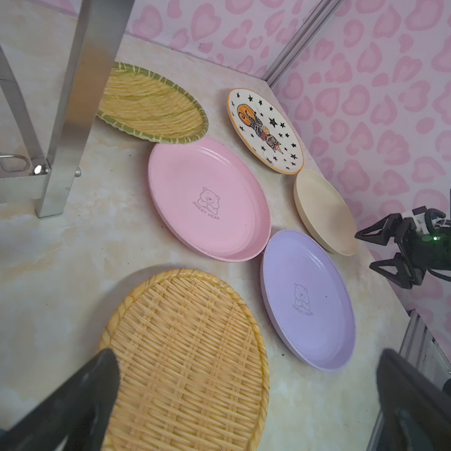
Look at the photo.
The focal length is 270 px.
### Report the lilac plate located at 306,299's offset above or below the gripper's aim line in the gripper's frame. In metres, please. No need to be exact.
0.22 metres down

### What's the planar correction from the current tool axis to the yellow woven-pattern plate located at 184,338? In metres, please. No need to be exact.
0.06 metres left, 0.14 metres down

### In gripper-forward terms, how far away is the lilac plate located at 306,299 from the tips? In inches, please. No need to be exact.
10 inches

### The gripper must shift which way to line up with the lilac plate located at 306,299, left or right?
Right

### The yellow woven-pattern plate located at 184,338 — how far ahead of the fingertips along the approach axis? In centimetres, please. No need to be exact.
12 centimetres

